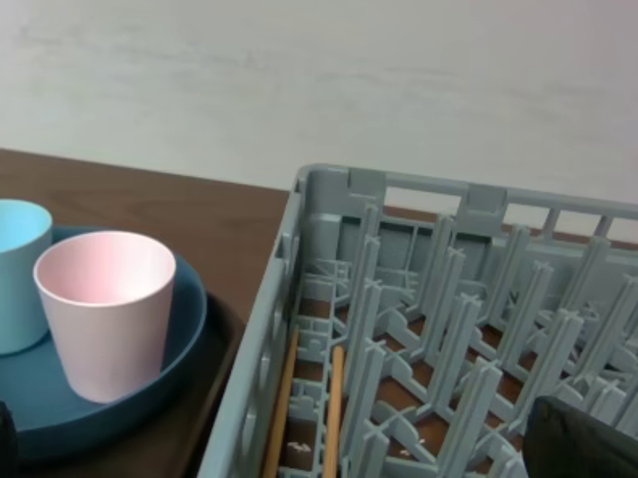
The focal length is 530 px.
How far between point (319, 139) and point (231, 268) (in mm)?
205

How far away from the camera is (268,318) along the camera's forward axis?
0.783ft

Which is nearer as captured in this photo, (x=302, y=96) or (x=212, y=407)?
(x=212, y=407)

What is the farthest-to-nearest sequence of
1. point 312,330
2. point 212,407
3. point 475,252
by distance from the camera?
point 475,252, point 312,330, point 212,407

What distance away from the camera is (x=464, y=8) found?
1.711 feet

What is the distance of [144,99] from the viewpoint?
0.591m

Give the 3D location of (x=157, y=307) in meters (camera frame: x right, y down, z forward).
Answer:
(-0.086, 0.036, 0.269)

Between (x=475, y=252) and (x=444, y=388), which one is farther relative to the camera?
(x=475, y=252)

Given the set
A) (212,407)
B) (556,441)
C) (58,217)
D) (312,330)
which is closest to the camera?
(556,441)

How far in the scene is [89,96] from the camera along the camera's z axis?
595 mm

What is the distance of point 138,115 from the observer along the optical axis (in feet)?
1.967

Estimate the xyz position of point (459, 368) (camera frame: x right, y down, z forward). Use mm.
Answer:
(83, 79, 325)

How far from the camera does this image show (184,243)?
1.599ft

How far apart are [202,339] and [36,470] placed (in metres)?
0.136

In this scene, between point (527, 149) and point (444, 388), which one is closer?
point (444, 388)

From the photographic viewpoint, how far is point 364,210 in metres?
0.421

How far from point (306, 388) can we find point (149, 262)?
0.123m

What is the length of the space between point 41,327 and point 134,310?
0.357 ft

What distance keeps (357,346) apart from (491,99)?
348 mm

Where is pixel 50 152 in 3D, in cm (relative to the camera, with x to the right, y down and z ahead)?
(-34.1, -11.0, 63.3)

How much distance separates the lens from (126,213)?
1.713ft

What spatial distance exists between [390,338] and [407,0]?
329 mm

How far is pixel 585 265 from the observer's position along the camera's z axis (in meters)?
0.406
